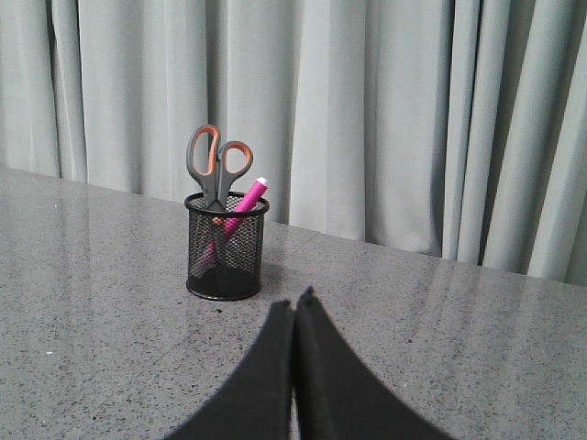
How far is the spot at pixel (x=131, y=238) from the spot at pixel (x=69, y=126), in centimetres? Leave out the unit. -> 37.6
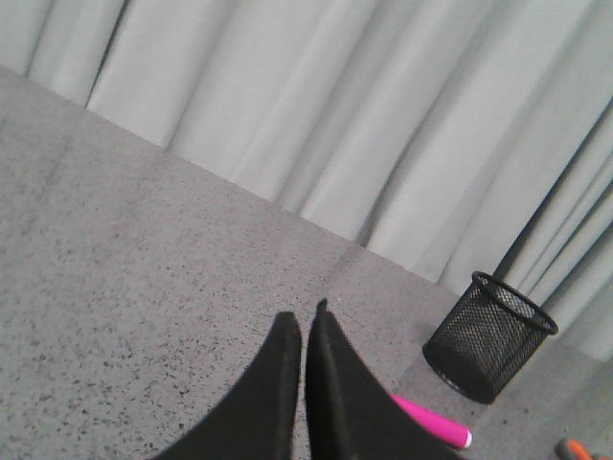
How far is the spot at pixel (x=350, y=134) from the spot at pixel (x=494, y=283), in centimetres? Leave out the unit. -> 26.2
